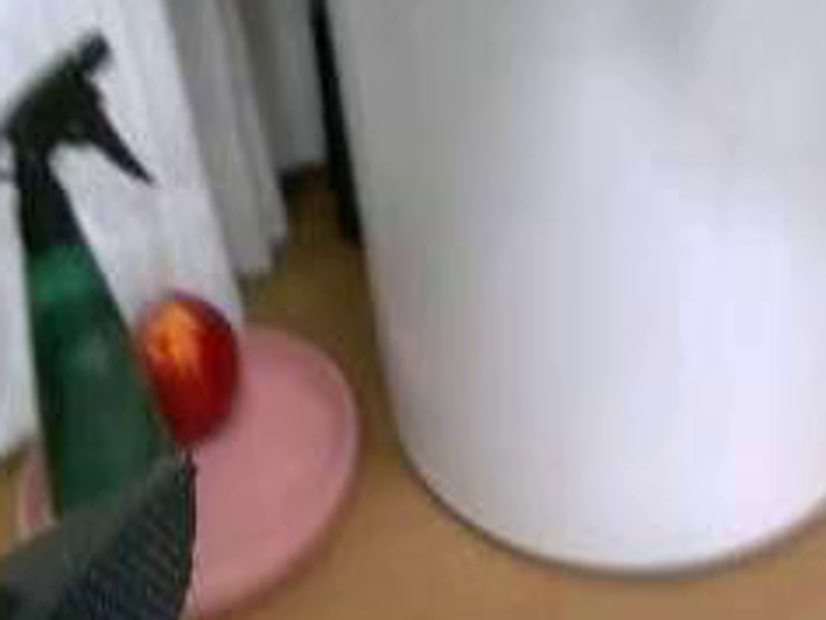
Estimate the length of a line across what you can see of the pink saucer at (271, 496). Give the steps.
Real span ≈ 17.0 cm
Endpoints: (266, 588), (282, 333)
Apparent span = √((282 − 266)² + (588 − 333)²) = 256 px
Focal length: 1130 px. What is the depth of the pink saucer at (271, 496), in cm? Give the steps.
Distance from the camera = focal length × real span ÷ apparent span = 1130 × 17.0 ÷ 256 = 75.0 cm
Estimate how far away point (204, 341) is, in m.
0.728
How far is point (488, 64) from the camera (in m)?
0.542
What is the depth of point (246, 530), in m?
0.697
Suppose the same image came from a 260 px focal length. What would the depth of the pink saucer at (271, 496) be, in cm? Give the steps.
Distance from the camera = focal length × real span ÷ apparent span = 260 × 17.0 ÷ 256 = 17.3 cm
